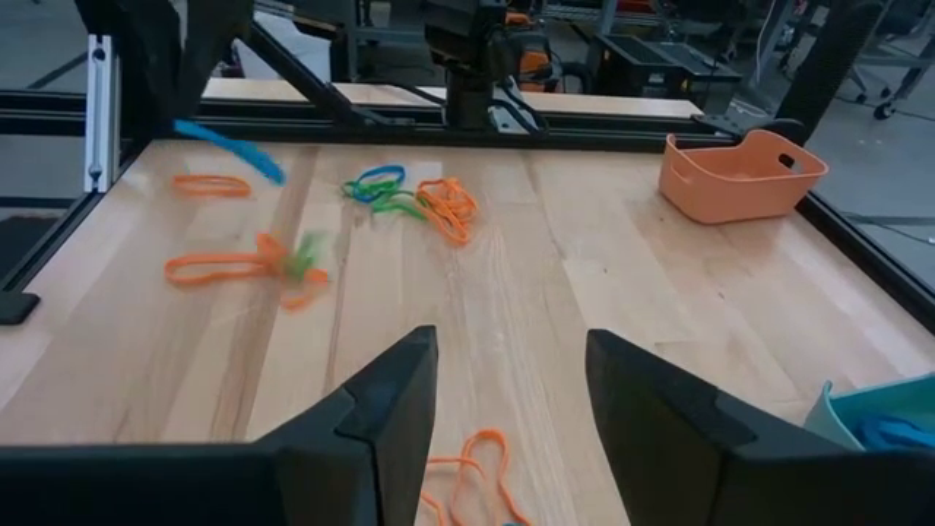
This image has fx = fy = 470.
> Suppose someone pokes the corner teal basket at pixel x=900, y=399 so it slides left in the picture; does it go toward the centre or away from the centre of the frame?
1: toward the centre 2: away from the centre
1
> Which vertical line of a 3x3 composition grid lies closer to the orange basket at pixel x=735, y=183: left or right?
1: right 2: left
1
